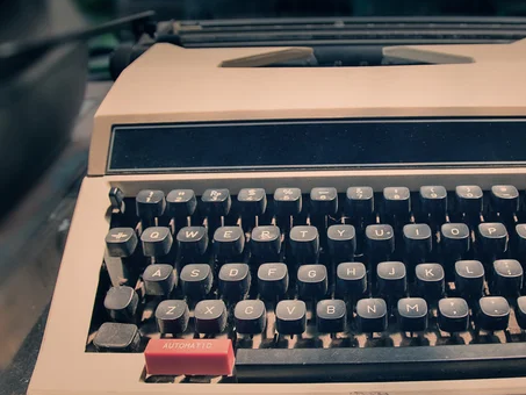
Before I go further, how long is the red automatic key @ x=189, y=357?
a: 0.041 meters b: 0.090 meters
a: 0.041 meters
When you look at this picture and think about how far things are from the camera, which would you say is nearer, the cream colored casing @ x=348, y=95 or the space bar @ x=391, y=363?
a: the space bar b: the cream colored casing
a: the space bar
For the log: distance between the space bar @ x=391, y=363 and the typewriter keyboard @ x=351, y=281?
a: 0.017 meters b: 0.044 meters c: 0.070 meters d: 0.028 meters
b: 0.044 meters
Quick one: depth of the typewriter @ x=348, y=242?
a: 0.415 meters b: 0.194 meters
a: 0.415 meters
